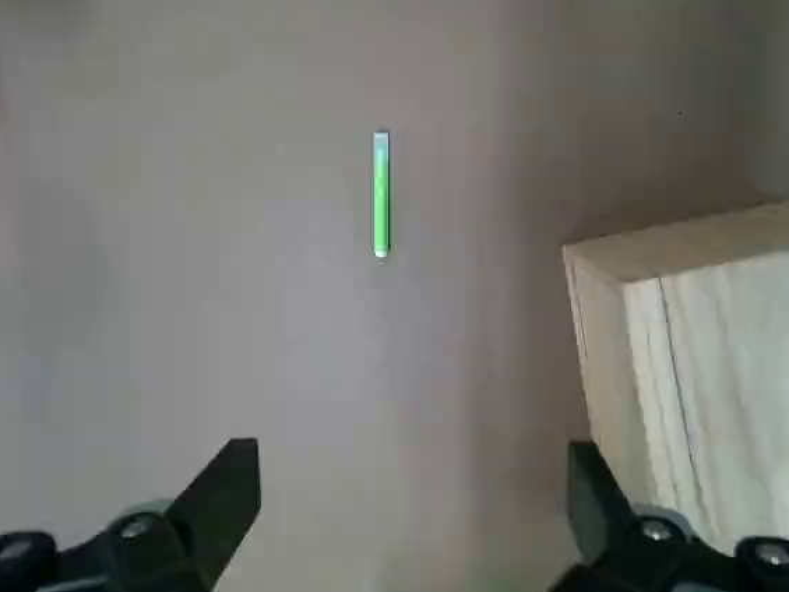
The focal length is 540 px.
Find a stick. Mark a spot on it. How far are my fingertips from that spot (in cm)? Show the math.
Where the fingertips would meet: pixel (416, 450), depth ≈ 15.6 cm
Stick: pixel (383, 196), depth ≈ 58.9 cm
Ahead = object depth - fingertip depth = 58.9 - 15.6 = 43.3 cm
Right of the fingertips ≈ -5.9 cm
Down from the fingertips ≈ -13.6 cm
Straight-line distance = sqrt(ahead^2 + right^2 + down^2) = sqrt(43.3^2 + (-5.9)^2 + (-13.6)^2) = 45.8 cm
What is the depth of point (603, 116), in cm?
57.6
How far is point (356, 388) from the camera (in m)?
0.630
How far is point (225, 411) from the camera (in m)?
0.634
